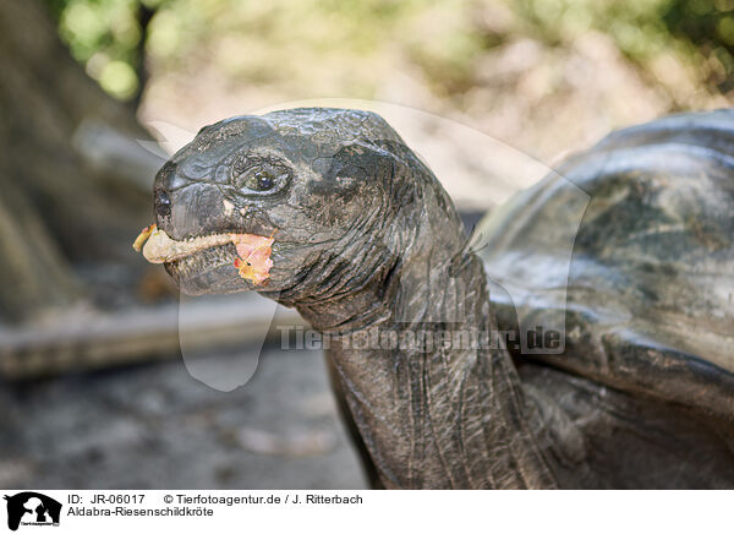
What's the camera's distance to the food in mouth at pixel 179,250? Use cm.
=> 55.3 cm
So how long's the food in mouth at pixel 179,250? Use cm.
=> 7.0 cm
